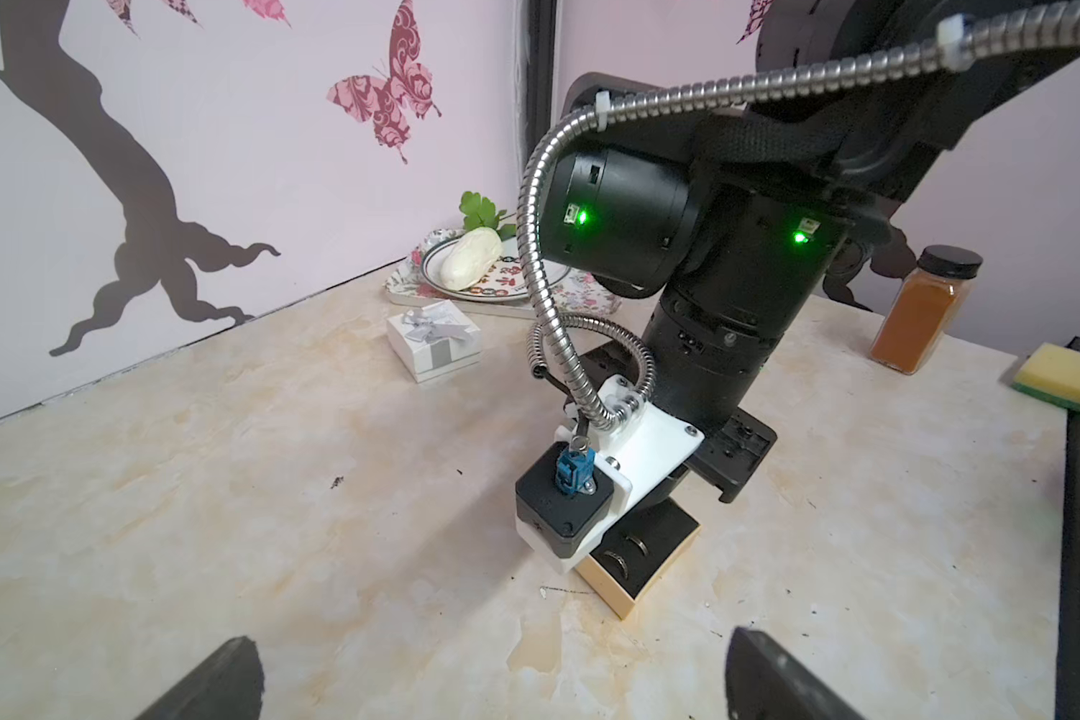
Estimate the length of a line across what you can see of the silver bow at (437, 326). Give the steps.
Real span ~ 6.4 cm
Edge pixels: (405, 324), (467, 329)
Apparent span = sqrt((467 - 405)**2 + (329 - 324)**2) = 62 px
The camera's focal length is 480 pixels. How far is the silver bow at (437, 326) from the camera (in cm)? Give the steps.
Distance = focal length * real span / apparent span = 480 * 6.4 / 62 = 49.5 cm
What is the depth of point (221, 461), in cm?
40.3
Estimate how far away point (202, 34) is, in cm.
47.1
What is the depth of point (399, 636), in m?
0.289
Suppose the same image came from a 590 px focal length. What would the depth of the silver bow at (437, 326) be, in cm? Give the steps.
Distance = focal length * real span / apparent span = 590 * 6.4 / 62 = 60.9 cm
